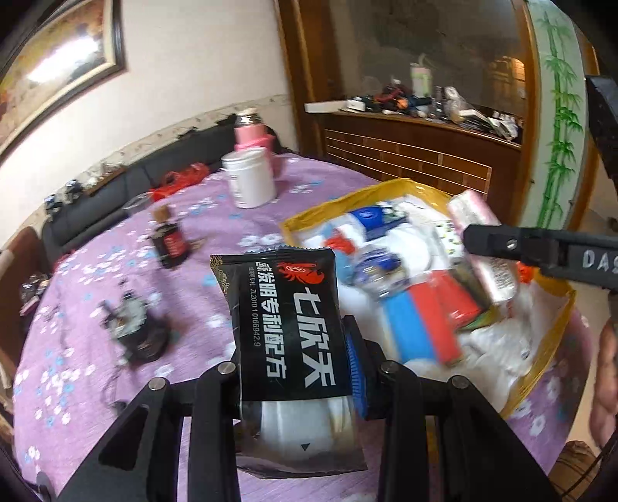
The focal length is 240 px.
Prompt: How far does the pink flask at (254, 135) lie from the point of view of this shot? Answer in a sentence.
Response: The pink flask at (254, 135) has a depth from the camera of 0.487 metres.

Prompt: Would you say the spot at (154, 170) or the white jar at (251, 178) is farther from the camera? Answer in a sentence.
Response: Of the spot at (154, 170) and the white jar at (251, 178), the camera is farther from the spot at (154, 170).

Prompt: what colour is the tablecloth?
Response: it's light purple with a flower pattern.

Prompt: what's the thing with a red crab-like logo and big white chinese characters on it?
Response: it's a plastic packet with a black label.

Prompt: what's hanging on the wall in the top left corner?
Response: it's a framed picture.

